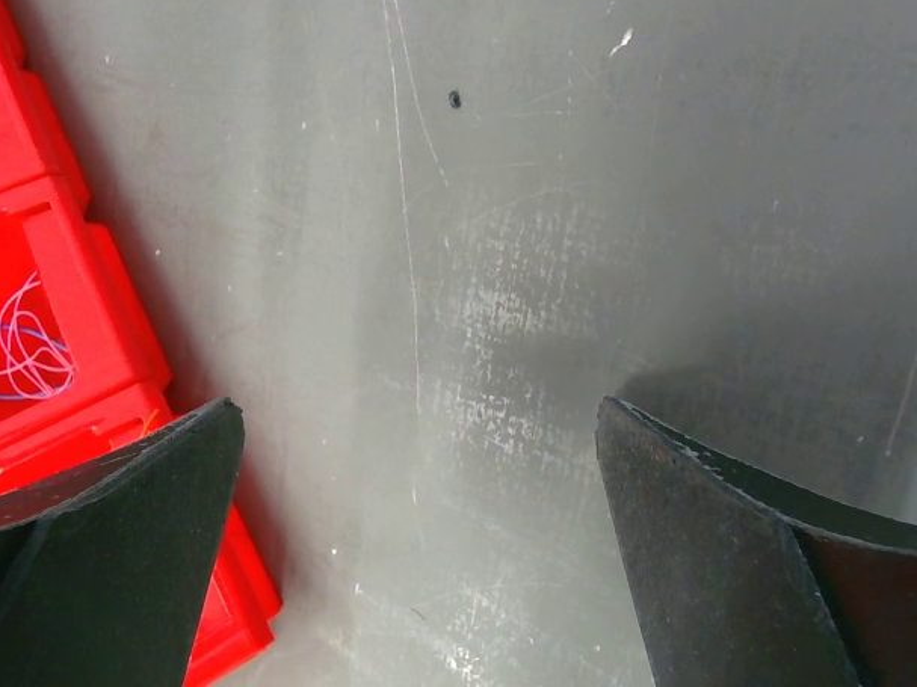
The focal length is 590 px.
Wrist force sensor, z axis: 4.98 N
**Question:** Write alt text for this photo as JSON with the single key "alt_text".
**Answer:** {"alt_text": "Two dark gripper fingers, spread apart, over a scratched grey surface with red plastic containers along the left side."}

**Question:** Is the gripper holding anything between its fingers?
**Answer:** No, the gripper is open and there is nothing between its fingers.

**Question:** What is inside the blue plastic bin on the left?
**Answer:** The bin is red; it holds thin, tangled strands.

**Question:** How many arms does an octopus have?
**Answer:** An octopus has eight arms.

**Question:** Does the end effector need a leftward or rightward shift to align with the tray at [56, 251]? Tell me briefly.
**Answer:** Left, that's it.

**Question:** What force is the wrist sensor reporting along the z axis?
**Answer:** The wrist sensor reports 4.98 N along the z axis.

